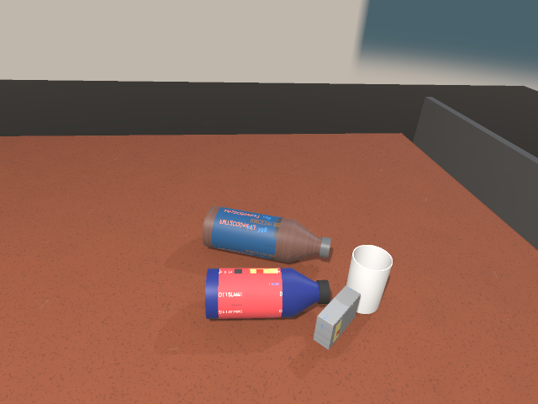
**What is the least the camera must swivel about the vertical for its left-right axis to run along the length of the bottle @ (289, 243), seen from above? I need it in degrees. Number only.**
14

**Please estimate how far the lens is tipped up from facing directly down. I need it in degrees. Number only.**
58

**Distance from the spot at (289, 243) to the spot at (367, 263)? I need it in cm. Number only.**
11.1

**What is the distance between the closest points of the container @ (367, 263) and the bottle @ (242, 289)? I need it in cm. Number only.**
3.0

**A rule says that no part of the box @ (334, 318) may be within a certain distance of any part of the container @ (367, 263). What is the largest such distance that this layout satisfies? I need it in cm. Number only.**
0.8

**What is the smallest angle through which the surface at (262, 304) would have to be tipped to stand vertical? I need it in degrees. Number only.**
20

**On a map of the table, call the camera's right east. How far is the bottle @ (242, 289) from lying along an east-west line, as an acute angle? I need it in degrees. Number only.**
3

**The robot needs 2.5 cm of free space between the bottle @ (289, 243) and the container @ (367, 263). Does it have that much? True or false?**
True

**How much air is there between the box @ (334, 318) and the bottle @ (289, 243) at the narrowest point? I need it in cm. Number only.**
7.3

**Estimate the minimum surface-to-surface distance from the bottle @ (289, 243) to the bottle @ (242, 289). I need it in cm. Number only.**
4.0

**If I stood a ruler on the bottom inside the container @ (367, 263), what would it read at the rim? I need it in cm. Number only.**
7.4

